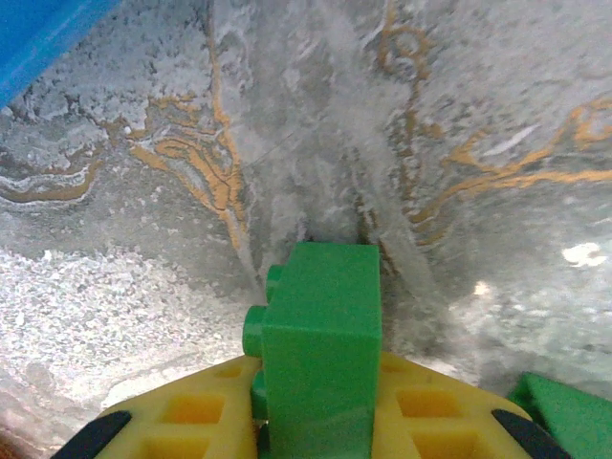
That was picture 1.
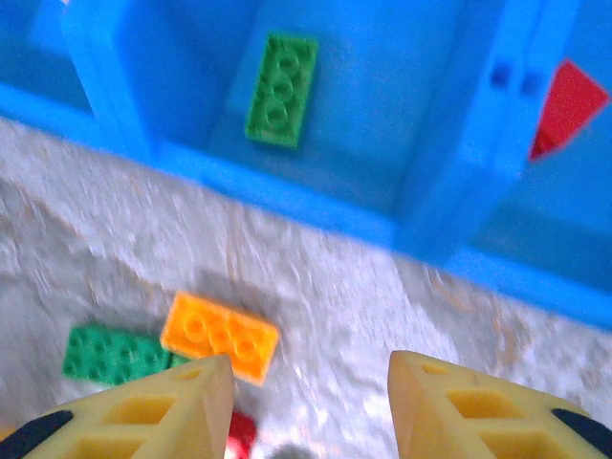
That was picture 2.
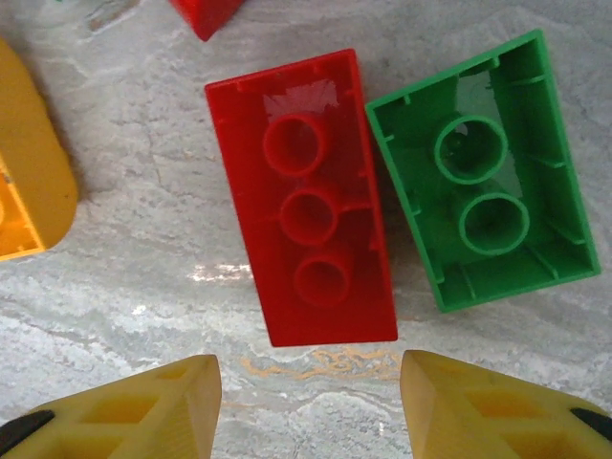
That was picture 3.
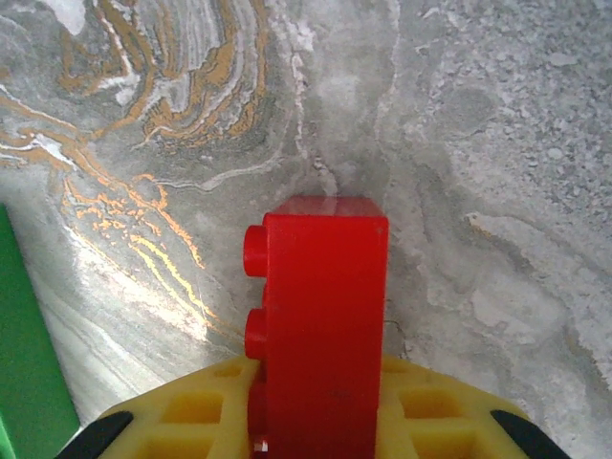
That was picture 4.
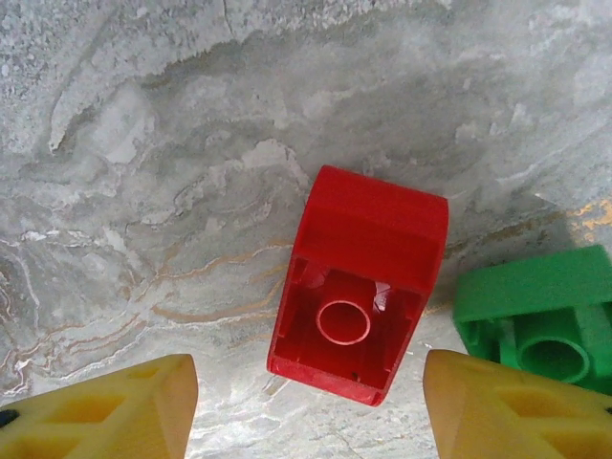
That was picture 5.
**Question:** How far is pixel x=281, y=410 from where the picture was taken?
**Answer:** Around 135mm

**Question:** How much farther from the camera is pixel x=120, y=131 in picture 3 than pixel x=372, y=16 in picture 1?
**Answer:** 38mm

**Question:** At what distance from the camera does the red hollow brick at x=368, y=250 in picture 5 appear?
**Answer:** Around 83mm

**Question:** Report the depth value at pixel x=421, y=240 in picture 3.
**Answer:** Around 79mm

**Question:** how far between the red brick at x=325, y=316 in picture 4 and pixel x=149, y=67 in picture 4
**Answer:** Around 68mm

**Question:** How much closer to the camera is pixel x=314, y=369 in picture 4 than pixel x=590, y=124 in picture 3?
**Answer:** 21mm

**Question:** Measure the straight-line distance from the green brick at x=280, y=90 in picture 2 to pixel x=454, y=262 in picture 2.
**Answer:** Around 140mm

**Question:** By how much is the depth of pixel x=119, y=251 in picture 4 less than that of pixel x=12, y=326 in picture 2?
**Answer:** 156mm

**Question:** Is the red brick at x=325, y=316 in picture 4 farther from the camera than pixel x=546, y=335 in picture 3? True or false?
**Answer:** False

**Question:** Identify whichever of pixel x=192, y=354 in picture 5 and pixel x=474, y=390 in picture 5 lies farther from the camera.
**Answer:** Pixel x=192, y=354 in picture 5

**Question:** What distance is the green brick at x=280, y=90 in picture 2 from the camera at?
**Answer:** Around 224mm

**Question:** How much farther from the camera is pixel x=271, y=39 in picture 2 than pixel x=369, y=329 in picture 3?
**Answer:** 134mm

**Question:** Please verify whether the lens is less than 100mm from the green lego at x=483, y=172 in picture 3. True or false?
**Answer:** True

